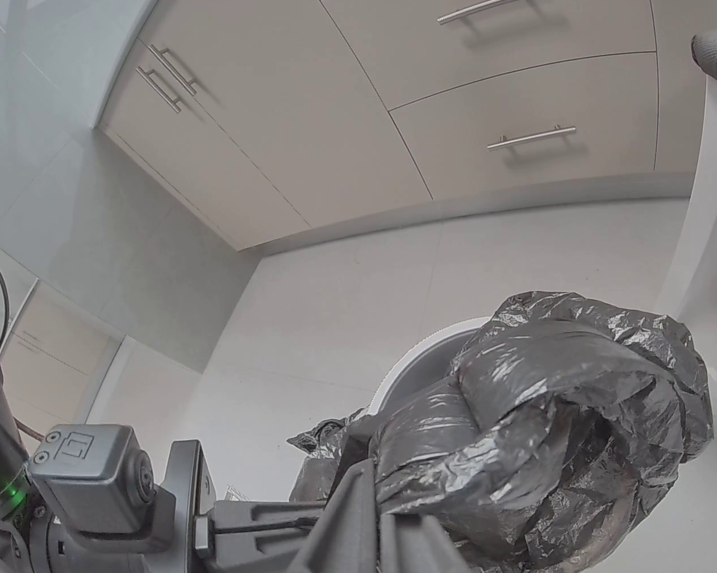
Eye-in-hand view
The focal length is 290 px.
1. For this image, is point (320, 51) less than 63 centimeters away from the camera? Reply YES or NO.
YES
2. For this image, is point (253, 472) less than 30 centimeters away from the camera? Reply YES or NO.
NO
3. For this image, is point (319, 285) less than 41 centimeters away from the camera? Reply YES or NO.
NO
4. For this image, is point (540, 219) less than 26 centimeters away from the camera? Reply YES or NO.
NO
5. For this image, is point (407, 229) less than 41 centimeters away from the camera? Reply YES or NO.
NO
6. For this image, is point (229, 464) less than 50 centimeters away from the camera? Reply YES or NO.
NO
